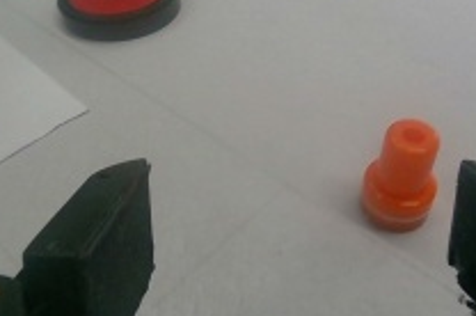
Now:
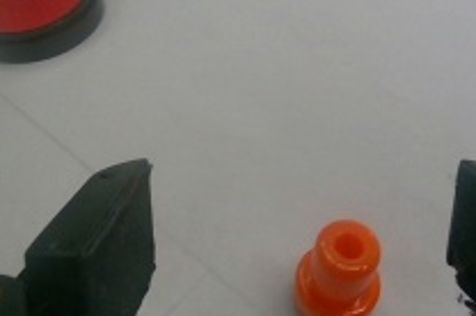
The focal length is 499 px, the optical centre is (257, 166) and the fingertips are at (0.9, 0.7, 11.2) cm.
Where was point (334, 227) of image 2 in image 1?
[400, 123]
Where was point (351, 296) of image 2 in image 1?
[415, 184]
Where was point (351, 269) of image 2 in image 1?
[418, 150]
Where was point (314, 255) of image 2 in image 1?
[380, 156]
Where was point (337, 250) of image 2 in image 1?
[404, 138]
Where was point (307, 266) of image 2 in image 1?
[374, 170]
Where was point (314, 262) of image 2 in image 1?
[381, 162]
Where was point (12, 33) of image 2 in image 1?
[106, 15]
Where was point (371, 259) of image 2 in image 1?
[432, 146]
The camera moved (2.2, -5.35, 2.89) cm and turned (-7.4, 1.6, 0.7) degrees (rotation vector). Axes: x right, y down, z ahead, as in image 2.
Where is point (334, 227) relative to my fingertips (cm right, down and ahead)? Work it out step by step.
Same point in image 1: (400, 123)
Lens distortion: small
With the camera's turn undone = (400, 123) rotated by (7.4, -1.6, -0.7) degrees = (387, 56)
Shift in y = 56 - 227 = -171 px
Pixels from centre = 56 - 166 = -110 px
Depth = (focal length * move down - pixels from centre * move ahead) / shift = (499 * (-5.35) - (-110) * 2.89) / (-171) = (-2669.65 - (-317.9)) / (-171) = -2351.75 / (-171) = 13.8 cm
Right of the camera = (x - centre x) * depth / focal length = (334 - 257) * 13.8 / 499 = 2.1 cm
Down from the camera = (y - centre y) * depth / focal length = (227 - 166) * 13.8 / 499 = 1.7 cm
From the fingertips = (right, down, depth) - fingertips = (2.1, 1.7, 13.8) - (0.9, 0.7, 11.2) = (1.2, 1.0, 2.6) cm
Between the fingers? no
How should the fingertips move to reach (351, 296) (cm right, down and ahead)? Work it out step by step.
Same point in image 1: (415, 184)
Lens distortion: small
With the camera's turn undone = (415, 184) rotated by (7.4, -1.6, -0.7) degrees = (400, 118)
Shift in y = 118 - 296 = -178 px
Pixels from centre = 118 - 166 = -48 px
Depth = (focal length * move down - pixels from centre * move ahead) / shift = (499 * (-5.35) - (-48) * 2.89) / (-178) = (-2669.65 - (-138.72)) / (-178) = -2530.93 / (-178) = 14.2 cm
Right of the camera = (x - centre x) * depth / focal length = (351 - 257) * 14.2 / 499 = 2.7 cm
Down from the camera = (y - centre y) * depth / focal length = (296 - 166) * 14.2 / 499 = 3.7 cm
From the fingertips = (right, down, depth) - fingertips = (2.7, 3.7, 14.2) - (0.9, 0.7, 11.2) = (1.8, 3.0, 3.0) cm
Between the fingers? no
